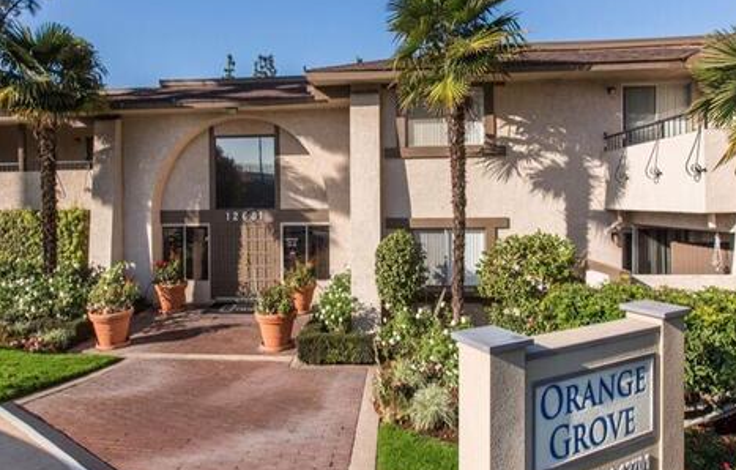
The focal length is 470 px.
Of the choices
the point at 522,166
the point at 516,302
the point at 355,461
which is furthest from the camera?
the point at 522,166

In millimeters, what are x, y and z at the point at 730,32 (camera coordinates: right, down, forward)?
(4917, -2757, 6293)

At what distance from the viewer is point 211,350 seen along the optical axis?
11269 mm

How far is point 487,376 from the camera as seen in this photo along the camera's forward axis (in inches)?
150

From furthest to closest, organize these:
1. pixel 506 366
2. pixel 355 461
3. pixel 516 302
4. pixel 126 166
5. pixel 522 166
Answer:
1. pixel 126 166
2. pixel 522 166
3. pixel 516 302
4. pixel 355 461
5. pixel 506 366

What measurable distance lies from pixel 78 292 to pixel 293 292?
236 inches

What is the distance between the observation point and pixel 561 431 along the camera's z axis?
14.1 feet

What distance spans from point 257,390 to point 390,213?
537 centimetres

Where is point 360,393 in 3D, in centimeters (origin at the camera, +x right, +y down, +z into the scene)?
(-15, 287, 873)

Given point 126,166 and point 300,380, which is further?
point 126,166

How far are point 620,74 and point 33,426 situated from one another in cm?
1350

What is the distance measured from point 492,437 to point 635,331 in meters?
1.94

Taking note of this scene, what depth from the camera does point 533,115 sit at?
11667 millimetres

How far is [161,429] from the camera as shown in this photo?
7.30m

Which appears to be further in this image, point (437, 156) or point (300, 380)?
point (437, 156)

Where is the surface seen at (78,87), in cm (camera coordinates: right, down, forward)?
(-843, -430, 1328)

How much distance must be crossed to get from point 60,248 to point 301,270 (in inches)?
313

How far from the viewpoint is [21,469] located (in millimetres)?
5729

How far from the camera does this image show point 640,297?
7646 millimetres

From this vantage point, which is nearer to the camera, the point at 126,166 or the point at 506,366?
the point at 506,366

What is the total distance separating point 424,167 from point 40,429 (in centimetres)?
918

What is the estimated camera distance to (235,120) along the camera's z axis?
15.4m

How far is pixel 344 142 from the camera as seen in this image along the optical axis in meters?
14.9
